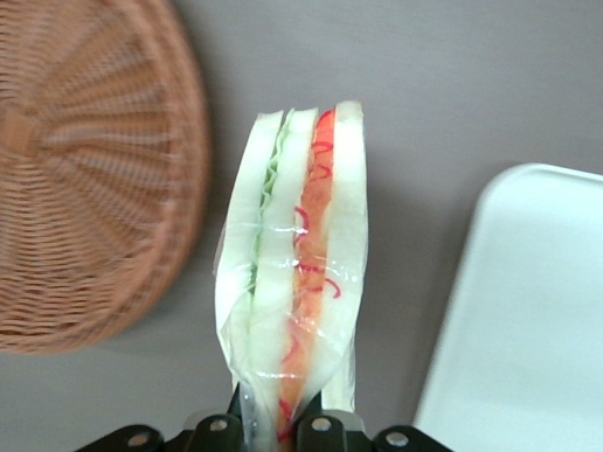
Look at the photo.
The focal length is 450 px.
(1) Locate the basket with one point.
Solution: (x=46, y=155)
(2) Can you estimate how far pixel (x=429, y=238) is from pixel (x=99, y=74)? I need it in m.
Solution: 0.242
(3) How far does the camera sit from the tray seen at (x=572, y=343)? I need it in m.
Solution: 0.304
